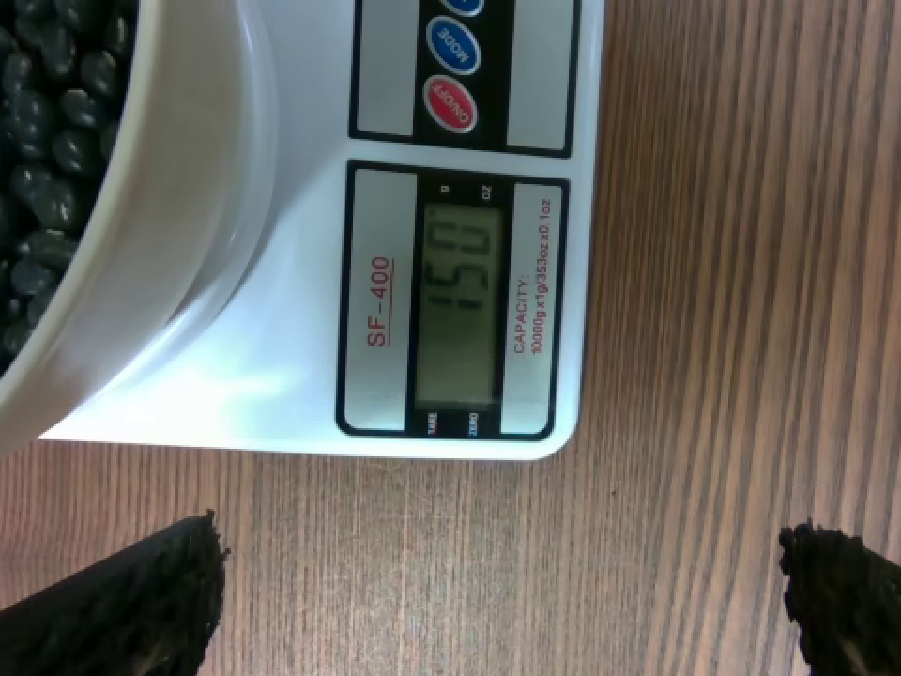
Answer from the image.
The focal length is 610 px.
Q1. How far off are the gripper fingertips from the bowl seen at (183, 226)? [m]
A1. The distance from the fingertips to the bowl seen at (183, 226) is 0.071 m.

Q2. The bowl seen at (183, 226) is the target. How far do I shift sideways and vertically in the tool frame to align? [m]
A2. Aligning the claw with the bowl seen at (183, 226) in gripper coordinates takes 0.050 m left and 0.047 m up.

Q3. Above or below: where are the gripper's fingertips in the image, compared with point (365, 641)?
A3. In the image, the gripper's fingertips are above point (365, 641).

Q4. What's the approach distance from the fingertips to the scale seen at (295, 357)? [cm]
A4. To be level with the scale seen at (295, 357), the gripper must still advance 6.2 cm.

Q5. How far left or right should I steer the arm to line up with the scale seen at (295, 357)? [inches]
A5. The lateral move that lines the hand up with the scale seen at (295, 357) is 2.2 in left.

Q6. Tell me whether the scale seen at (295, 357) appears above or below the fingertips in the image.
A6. In the image, the scale seen at (295, 357) is above the fingertips.

